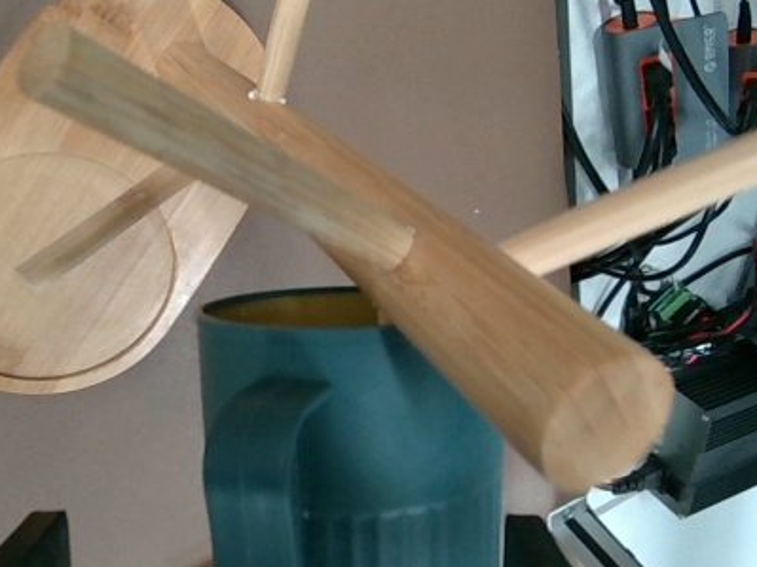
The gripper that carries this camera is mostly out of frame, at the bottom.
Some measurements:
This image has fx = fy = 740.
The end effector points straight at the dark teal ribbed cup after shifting 1.5 centimeters to the right and 1.8 centimeters up.
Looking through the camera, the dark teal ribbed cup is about 15.7 centimeters away.
